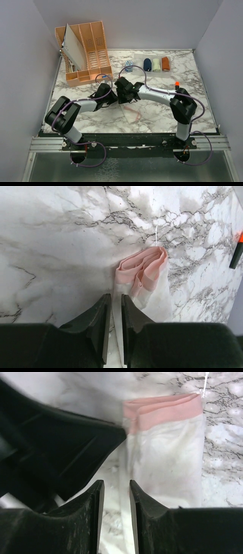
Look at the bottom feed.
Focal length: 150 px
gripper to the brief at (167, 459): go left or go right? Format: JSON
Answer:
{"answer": "right"}
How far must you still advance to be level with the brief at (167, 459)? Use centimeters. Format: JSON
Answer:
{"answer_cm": 2.4}
